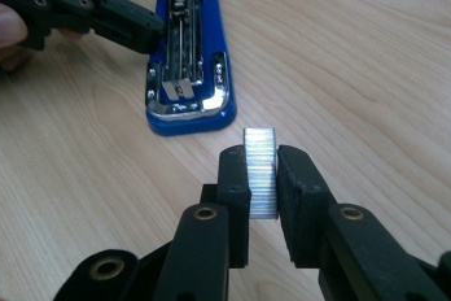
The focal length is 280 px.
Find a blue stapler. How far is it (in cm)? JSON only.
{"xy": [191, 105], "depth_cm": 17.0}
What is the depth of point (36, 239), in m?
0.16
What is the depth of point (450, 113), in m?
0.17
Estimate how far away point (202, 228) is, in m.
0.07
